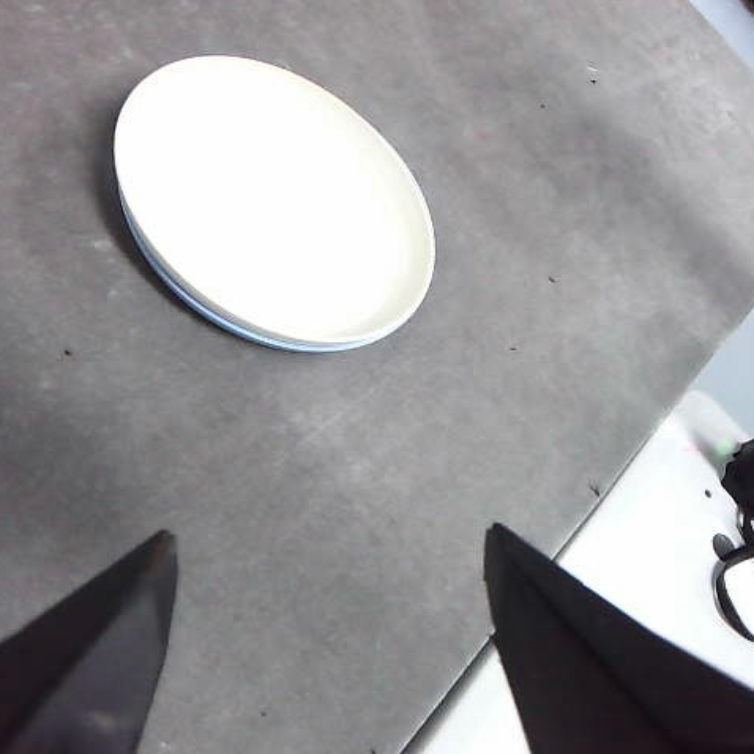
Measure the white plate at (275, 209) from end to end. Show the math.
Real size ≈ 20.7 cm
Edges: (134, 89), (404, 321)
Apparent size = √((404 − 134)² + (321 − 89)²) = 356 px
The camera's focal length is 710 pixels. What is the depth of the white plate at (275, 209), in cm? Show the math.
Depth = focal length × real size / apparent size = 710 × 20.7 / 356 = 41.3 cm
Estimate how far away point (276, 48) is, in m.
0.53
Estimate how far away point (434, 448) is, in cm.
43.1
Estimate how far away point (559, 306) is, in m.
0.53
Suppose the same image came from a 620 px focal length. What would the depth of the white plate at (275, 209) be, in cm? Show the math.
Depth = focal length × real size / apparent size = 620 × 20.7 / 356 = 36.1 cm
